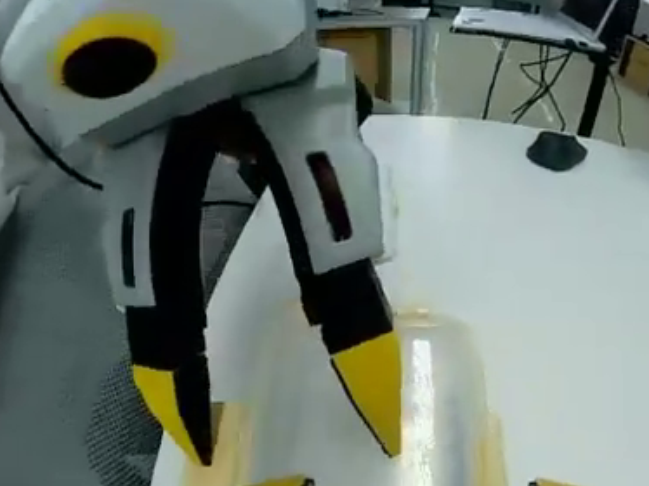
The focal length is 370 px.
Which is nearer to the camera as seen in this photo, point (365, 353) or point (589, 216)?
point (365, 353)

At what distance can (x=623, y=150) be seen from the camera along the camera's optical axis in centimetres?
43.6

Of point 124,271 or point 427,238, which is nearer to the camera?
point 124,271

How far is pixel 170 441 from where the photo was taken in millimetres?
216

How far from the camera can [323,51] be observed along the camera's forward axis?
0.099m

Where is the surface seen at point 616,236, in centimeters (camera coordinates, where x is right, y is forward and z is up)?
(30.1, 29.4, 1.9)

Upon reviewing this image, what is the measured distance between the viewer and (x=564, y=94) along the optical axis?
2.326m

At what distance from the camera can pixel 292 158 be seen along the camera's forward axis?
0.104 m

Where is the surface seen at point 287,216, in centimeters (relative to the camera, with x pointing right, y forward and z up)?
(-1.1, 11.1, 0.8)

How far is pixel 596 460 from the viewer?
15.2 cm

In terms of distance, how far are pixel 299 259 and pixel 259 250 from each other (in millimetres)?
235

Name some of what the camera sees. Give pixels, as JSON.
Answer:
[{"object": "latch", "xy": [495, 478]}]

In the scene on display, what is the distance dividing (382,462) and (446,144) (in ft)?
1.274

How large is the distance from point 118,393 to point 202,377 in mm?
167

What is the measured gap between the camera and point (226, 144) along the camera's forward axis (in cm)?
14.0

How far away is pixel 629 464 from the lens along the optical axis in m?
0.142

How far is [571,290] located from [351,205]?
0.254 m

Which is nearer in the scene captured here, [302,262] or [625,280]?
[302,262]
